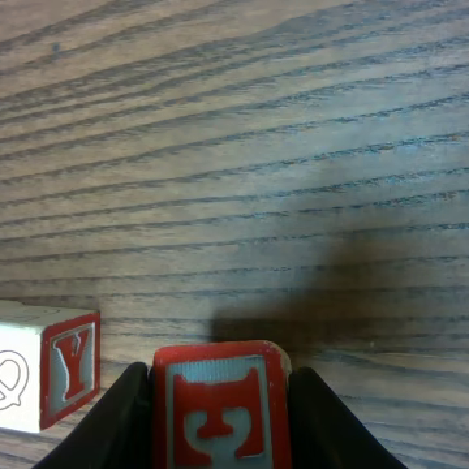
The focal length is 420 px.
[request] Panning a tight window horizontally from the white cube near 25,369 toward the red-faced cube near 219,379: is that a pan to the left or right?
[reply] right
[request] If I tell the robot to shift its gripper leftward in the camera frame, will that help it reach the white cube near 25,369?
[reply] yes
